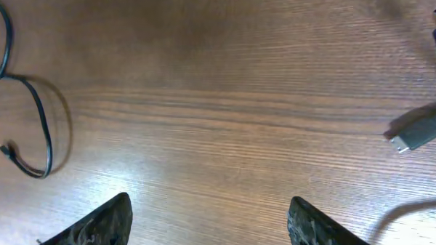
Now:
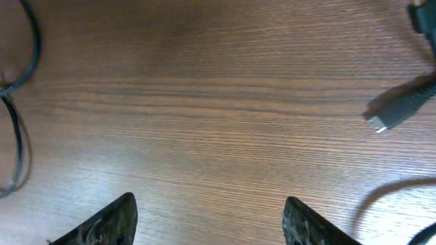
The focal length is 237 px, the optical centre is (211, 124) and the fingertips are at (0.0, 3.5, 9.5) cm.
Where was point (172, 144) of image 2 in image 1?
[191, 154]
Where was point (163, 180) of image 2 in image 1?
[179, 189]
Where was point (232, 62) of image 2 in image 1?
[253, 77]
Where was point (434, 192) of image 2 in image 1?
out of view
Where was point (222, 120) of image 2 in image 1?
[241, 133]
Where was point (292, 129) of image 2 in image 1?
[311, 145]
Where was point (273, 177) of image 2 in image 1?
[291, 192]
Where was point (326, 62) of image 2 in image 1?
[347, 81]
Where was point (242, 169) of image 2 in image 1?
[259, 182]
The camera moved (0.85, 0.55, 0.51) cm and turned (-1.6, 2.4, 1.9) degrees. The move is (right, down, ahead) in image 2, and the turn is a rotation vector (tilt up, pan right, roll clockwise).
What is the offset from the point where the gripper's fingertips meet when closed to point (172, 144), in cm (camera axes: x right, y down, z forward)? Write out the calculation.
Same point in image 1: (191, 154)
Lens distortion: small, but the point shifts too little to triangulate reliably
Estimated depth ~ 23.6 cm
Right of the camera = (x - centre x) * depth / focal length = (172 - 211) * 23.6 / 237 = -3.9 cm
Down from the camera = (y - centre y) * depth / focal length = (144 - 124) * 23.6 / 237 = 2.0 cm
From the fingertips = (right, down, depth) - fingertips = (-3.9, 2.0, 23.6) - (0.0, 3.5, 9.5) = (-3.9, -1.5, 14.1) cm
Would the fingertips close on that exact spot? no
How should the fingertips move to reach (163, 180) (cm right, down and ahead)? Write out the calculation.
Same point in image 1: (179, 189)
Lens distortion: small
Corrected for the turn = (179, 189) rotated by (1.6, -2.4, -1.9) degrees = (171, 184)
Parallax in x = 171 - 163 = 8 px, too small to triangulate
Estimated depth ~ 24.7 cm
Right of the camera = (x - centre x) * depth / focal length = (163 - 211) * 24.7 / 237 = -5.0 cm
Down from the camera = (y - centre y) * depth / focal length = (180 - 124) * 24.7 / 237 = 5.8 cm
From the fingertips = (right, down, depth) - fingertips = (-5.0, 5.8, 24.7) - (0.0, 3.5, 9.5) = (-5.0, 2.3, 15.2) cm
Would the fingertips close on that exact spot? no
